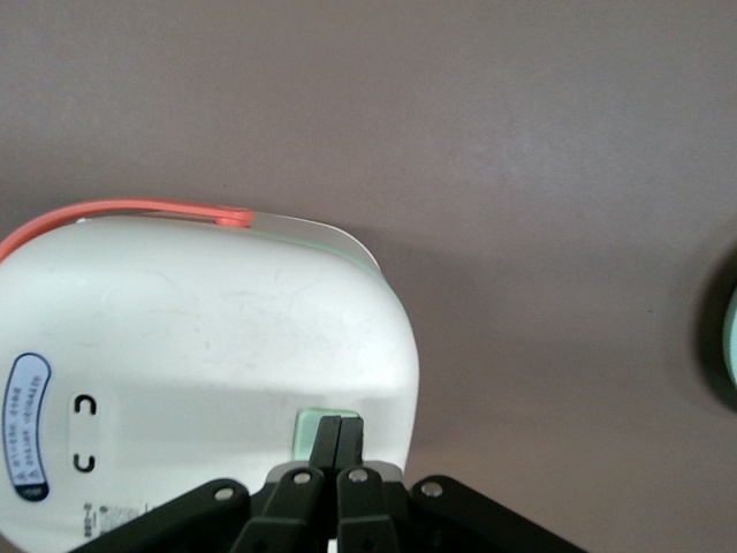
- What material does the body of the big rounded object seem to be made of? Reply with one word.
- Plastic
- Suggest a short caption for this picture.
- White appliance beneath a black gripper
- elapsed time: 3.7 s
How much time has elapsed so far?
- 3.7 seconds have elapsed.
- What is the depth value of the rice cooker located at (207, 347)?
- 0.160 metres
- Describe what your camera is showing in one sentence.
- A white, rounded appliance-like object with an orange-red handle sits on a plain greyish-brown surface behind my black gripper, with part of a mint-green object at the right edge.
